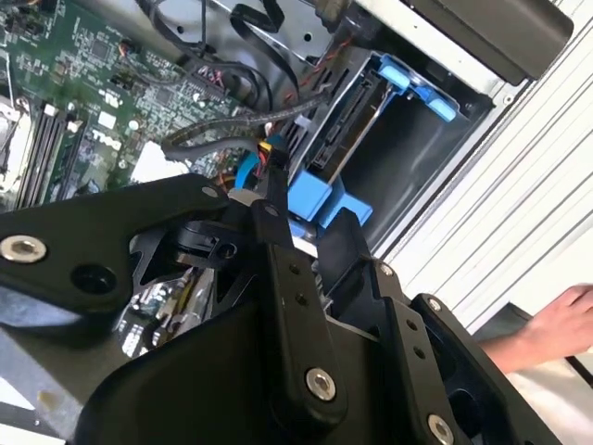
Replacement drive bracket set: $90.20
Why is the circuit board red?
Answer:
It's green, not red.
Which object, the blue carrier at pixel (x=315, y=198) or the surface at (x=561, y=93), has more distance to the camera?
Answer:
the surface at (x=561, y=93)
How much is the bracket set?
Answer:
The bracket set costs $90.20.
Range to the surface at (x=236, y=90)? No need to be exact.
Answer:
326 mm
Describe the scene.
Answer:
A black gripper reaches into an open computer case. Inside are a green circuit board, bundled cables and blue plastic brackets in a drive bay. A person's hand is partly visible at the right, near a white ridged surface.
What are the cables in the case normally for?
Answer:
Carrying power or data between components.
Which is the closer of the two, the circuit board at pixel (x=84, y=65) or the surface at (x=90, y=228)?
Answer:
the surface at (x=90, y=228)
